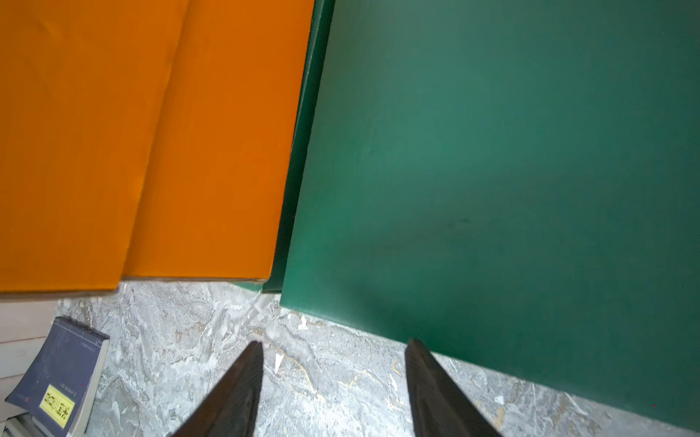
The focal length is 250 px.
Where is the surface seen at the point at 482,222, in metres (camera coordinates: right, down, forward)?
(0.067, 0.003, 0.114)

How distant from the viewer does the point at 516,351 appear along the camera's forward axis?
10.0 cm

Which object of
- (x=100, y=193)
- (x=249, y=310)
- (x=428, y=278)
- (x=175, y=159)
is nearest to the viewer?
(x=100, y=193)

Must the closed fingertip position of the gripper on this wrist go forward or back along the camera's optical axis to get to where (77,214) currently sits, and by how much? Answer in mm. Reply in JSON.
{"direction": "back", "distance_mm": 26}

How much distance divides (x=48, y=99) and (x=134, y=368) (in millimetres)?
447

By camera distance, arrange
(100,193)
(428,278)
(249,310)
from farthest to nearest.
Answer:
(249,310)
(428,278)
(100,193)

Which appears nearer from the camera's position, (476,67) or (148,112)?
(148,112)

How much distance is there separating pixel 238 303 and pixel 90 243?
26.4 centimetres

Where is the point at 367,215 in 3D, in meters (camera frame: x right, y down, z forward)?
(0.017, 0.000, 0.138)

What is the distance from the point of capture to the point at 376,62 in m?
0.156

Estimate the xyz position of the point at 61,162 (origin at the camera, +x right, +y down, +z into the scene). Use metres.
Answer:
(-0.074, -0.013, 0.066)

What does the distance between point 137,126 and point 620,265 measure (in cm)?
17.9

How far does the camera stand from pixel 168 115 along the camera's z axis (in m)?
0.091

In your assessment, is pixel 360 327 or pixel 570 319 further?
pixel 360 327

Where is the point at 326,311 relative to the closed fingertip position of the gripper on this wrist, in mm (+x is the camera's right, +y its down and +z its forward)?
(-7, -1, 42)

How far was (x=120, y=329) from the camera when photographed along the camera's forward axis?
1.305 ft

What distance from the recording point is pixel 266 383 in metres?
0.273

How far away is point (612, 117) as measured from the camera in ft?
0.335

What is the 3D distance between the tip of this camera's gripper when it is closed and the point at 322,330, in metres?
0.178

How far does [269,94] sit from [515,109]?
0.418 ft

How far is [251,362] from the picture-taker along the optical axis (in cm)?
8.2

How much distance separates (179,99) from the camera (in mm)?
94

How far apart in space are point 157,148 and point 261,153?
0.054 metres

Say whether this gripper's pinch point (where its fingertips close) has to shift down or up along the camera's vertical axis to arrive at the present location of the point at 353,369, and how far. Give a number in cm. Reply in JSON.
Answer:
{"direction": "down", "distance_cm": 8.9}

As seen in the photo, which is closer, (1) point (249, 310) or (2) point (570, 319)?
(2) point (570, 319)

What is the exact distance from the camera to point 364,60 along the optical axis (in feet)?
0.523

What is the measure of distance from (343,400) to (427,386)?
20.2 cm
